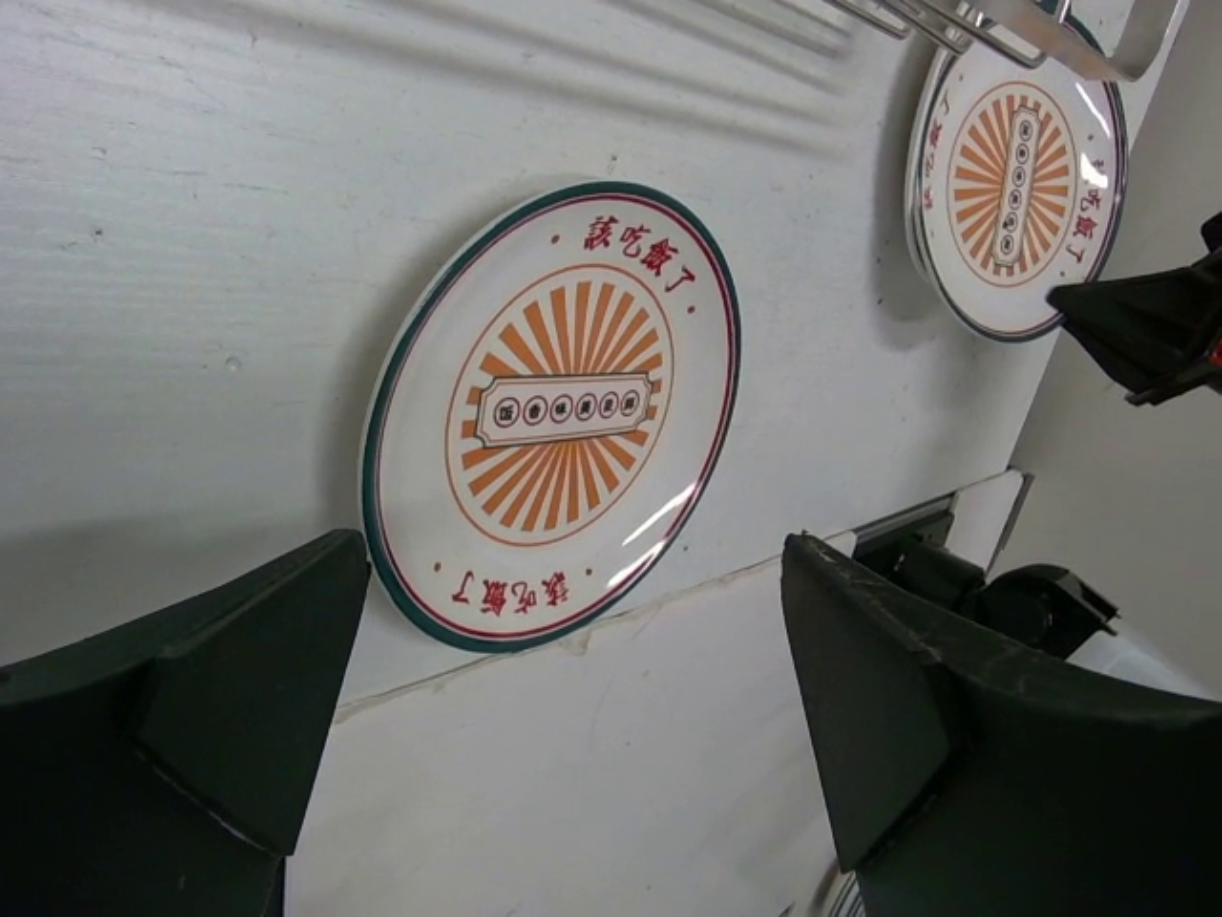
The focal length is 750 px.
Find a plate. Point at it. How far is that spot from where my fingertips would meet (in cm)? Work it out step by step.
Where the fingertips would meet: at (569, 550), depth ≈ 14.9 cm
Plate: at (558, 386), depth ≈ 27.8 cm
Ahead = object depth − fingertip depth = 27.8 − 14.9 = 12.9 cm
Right of the fingertips ≈ -0.9 cm
Down from the fingertips ≈ -4.6 cm
Total distance = √(ahead² + right² + down²) = √(12.9² + (-0.9)² + (-4.6)²) = 13.7 cm
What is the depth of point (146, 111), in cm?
16.4
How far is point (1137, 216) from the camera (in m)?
0.724
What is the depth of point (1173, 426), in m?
0.727
